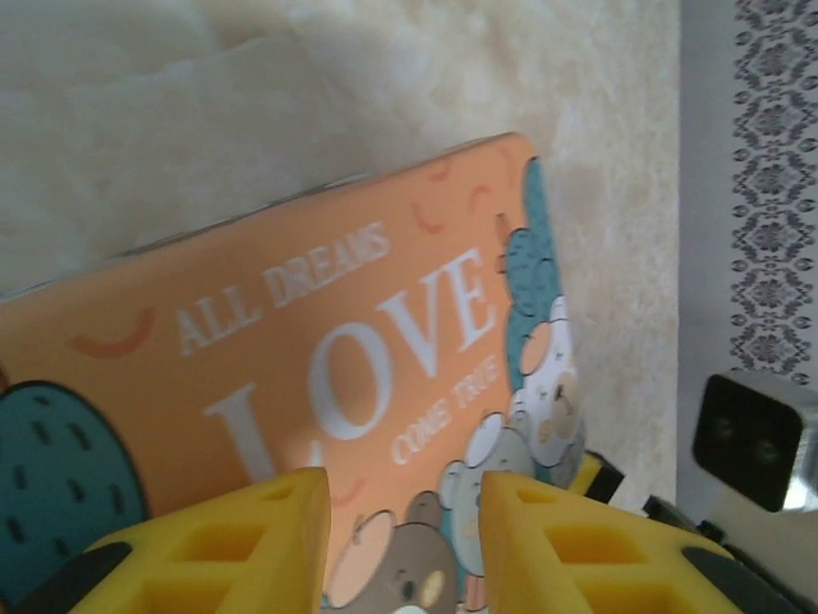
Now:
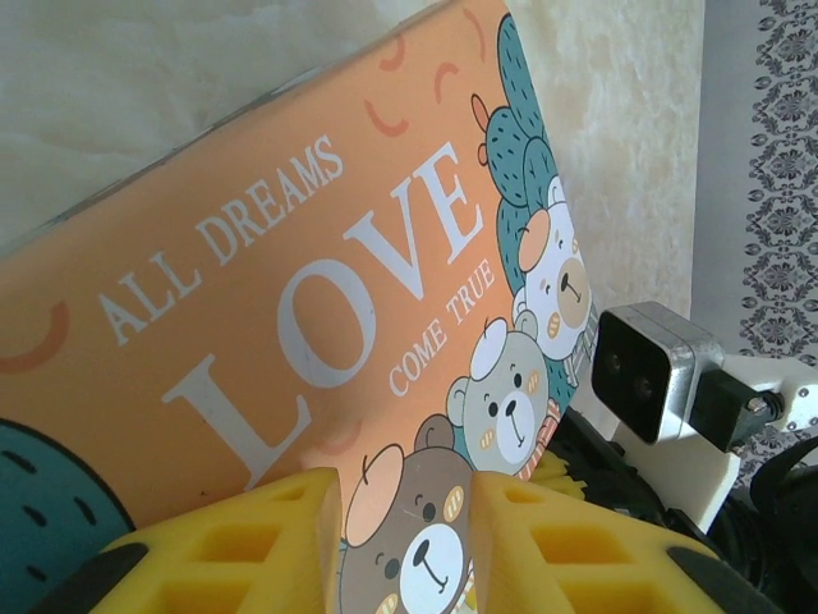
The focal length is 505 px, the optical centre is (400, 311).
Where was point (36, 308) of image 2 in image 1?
moved
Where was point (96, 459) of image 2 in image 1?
moved
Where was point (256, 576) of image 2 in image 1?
on the gripper
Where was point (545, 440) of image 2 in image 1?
hidden
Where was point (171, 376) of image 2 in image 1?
moved
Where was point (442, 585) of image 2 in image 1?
out of view
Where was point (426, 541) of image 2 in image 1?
out of view
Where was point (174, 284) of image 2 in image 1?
moved
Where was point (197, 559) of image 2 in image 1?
on the gripper
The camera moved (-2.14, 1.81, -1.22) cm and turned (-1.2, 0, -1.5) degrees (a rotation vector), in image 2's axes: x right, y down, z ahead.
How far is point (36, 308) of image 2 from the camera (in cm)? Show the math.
In image 1: it moved, so can't triangulate
Depth by eye ≈ 6.3 cm
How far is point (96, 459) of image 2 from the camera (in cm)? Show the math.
In image 1: it moved, so can't triangulate
Depth by eye ≈ 6.8 cm
